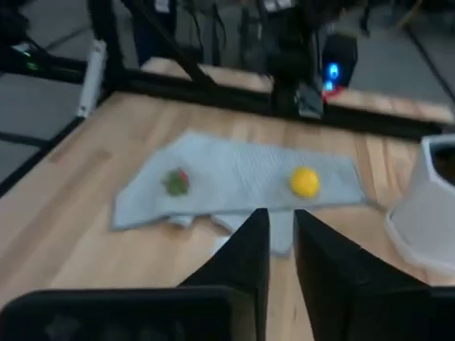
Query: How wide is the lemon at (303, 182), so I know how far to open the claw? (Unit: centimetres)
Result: Around 4.5 cm, I'd say.
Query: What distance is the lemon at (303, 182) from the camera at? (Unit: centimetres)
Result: 47.0 cm or so.
